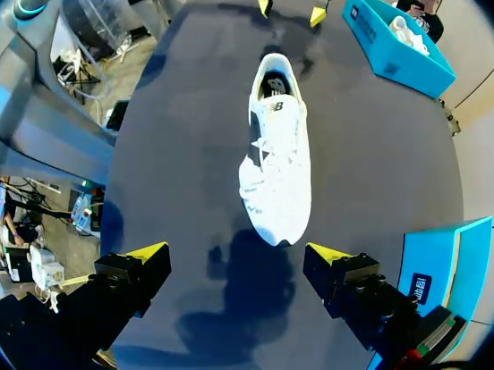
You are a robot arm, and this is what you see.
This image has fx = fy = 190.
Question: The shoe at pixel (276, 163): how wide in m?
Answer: I'd put it at 0.087 meters.

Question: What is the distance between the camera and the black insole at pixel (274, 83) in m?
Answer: Roughly 0.313 meters from the viewpoint.

